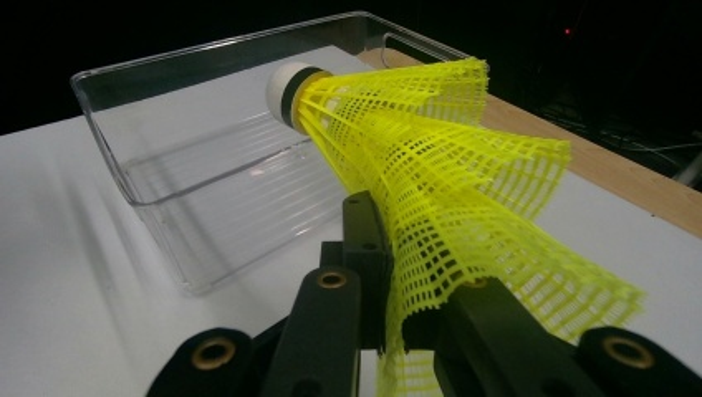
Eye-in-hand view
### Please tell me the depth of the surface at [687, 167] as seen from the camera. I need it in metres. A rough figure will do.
1.3

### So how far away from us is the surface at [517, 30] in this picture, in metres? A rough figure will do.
1.3

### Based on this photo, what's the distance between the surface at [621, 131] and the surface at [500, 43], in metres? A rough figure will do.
0.6

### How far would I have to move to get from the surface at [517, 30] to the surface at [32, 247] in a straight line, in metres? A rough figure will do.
1.5

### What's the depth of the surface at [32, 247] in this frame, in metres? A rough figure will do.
0.2

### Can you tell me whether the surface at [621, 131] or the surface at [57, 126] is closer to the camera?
surface at [57, 126]

